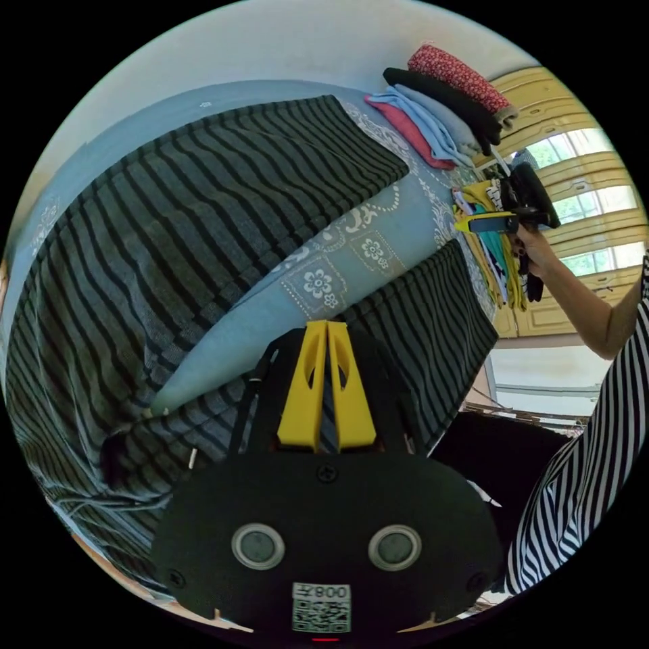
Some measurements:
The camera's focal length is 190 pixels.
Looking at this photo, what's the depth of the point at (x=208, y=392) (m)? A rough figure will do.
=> 0.17
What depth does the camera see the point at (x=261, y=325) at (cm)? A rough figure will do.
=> 22
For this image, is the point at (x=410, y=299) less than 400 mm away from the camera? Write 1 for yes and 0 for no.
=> 1
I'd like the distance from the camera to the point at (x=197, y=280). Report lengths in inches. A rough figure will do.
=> 7
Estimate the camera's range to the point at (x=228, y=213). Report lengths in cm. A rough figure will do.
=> 18
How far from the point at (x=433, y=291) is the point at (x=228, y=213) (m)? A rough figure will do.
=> 0.36
